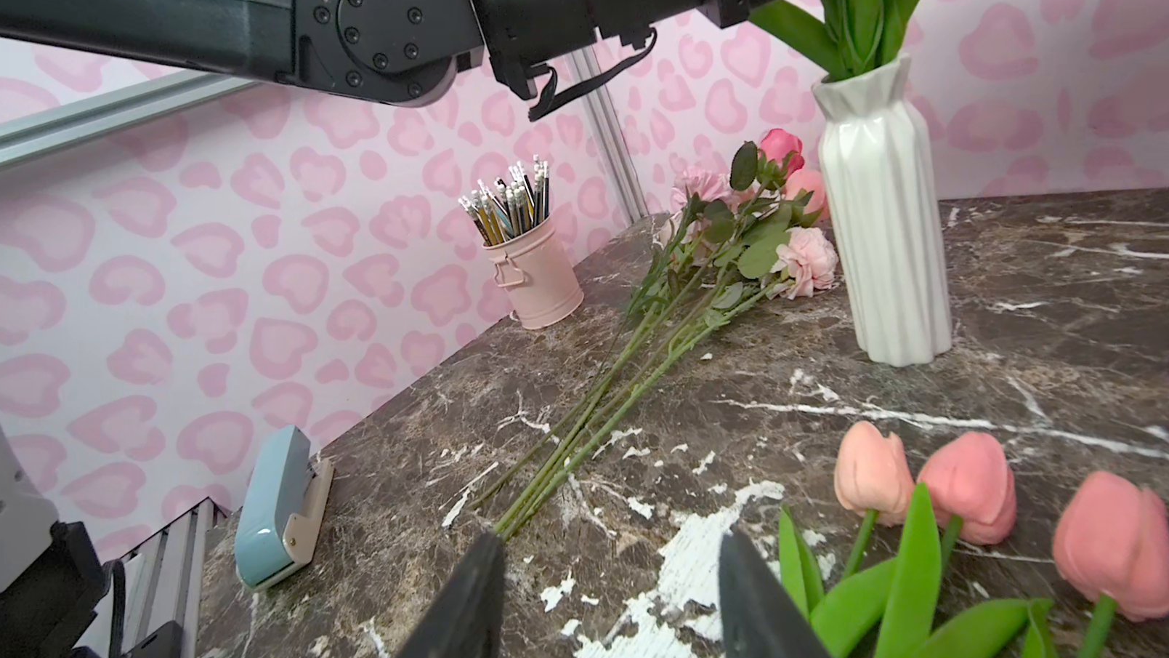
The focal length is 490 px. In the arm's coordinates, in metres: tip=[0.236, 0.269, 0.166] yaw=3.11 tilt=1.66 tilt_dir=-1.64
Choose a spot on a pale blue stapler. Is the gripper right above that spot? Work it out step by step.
Pale blue stapler: pixel (280, 504)
Where the gripper would land: below the image
Gap right in the image ~ -0.340 m
Gap up in the image ~ 0.242 m
Image right, in the arm's axes = (cos(yaw), sin(yaw)) = (cos(3.11), sin(3.11)) = (-1.000, 0.032)
Image up, in the arm's axes = (-sin(yaw), cos(yaw)) = (-0.032, -1.000)
Move = gap right * image right + gap up * image up = -0.340 * (-1.000, 0.032) + 0.242 * (-0.032, -1.000) = (0.332, -0.253) m
New position = tip + move = (0.236, 0.269) + (0.332, -0.253) = (0.568, 0.016) m
Distance to move = sqrt(0.332**2 + (-0.253)**2) = 0.417 m
Lined up (within 0.02 m)? 0.417 >= 0.02, so no
